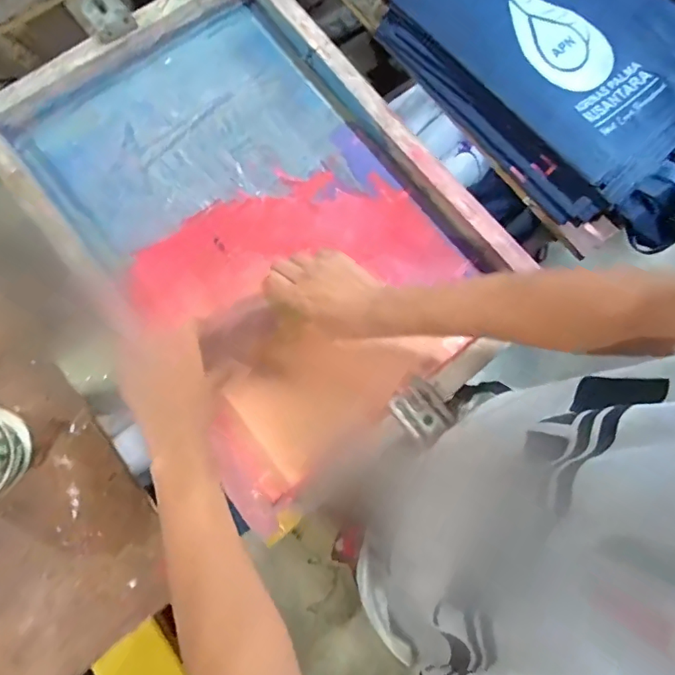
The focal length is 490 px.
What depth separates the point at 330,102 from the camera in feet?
2.223

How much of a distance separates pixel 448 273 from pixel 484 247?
0.184 feet

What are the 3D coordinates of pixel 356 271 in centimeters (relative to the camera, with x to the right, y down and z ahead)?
(2.1, -6.9, 51.1)

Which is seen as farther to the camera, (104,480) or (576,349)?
(104,480)

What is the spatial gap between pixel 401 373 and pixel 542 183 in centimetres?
32.6

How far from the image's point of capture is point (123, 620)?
0.560 meters

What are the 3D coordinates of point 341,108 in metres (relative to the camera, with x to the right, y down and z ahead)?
(0.006, -0.318, 0.671)

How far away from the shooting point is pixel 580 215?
0.653 metres

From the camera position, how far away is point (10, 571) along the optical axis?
22.51 inches

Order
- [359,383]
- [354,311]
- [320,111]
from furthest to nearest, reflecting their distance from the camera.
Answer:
1. [320,111]
2. [359,383]
3. [354,311]

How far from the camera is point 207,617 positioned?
1.189ft

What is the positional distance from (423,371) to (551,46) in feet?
1.688

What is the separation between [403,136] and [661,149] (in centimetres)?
35.2

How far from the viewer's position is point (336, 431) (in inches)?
23.87

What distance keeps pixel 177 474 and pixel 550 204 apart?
569mm

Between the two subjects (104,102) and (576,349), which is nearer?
(576,349)

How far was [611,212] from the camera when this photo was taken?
645 millimetres

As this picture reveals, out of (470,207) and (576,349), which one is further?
(470,207)

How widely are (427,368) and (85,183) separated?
510 mm

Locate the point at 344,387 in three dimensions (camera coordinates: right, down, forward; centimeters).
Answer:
(0.9, 6.0, 61.1)

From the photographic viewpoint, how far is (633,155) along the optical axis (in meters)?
0.645

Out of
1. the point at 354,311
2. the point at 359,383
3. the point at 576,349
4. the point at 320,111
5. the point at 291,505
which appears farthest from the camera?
the point at 320,111

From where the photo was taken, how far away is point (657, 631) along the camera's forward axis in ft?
0.653
